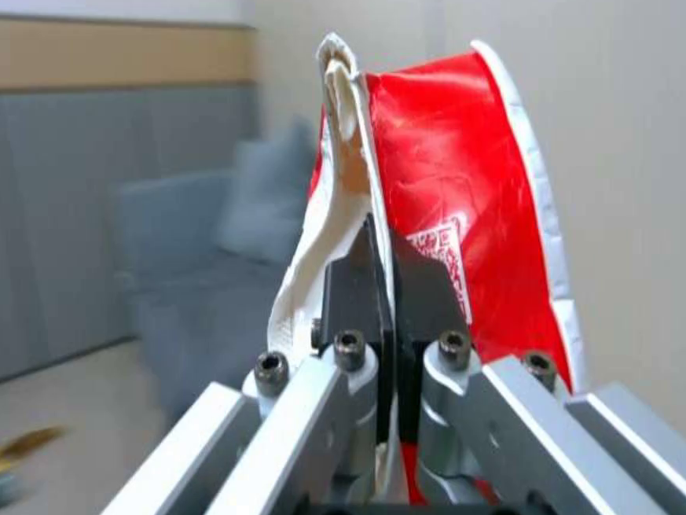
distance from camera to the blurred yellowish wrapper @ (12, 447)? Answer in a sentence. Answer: The range from the camera to the blurred yellowish wrapper @ (12, 447) is 120.3 centimetres.
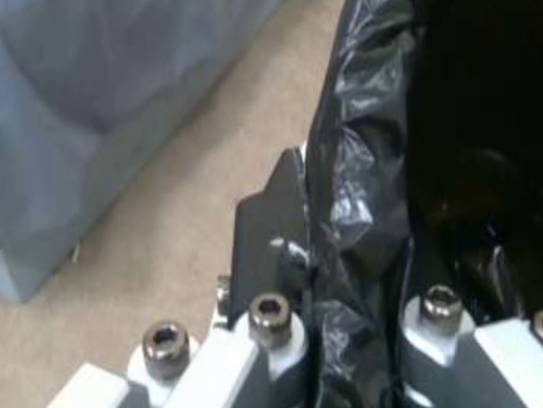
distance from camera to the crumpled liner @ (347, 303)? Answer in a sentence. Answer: The range from the camera to the crumpled liner @ (347, 303) is 10.1 centimetres.
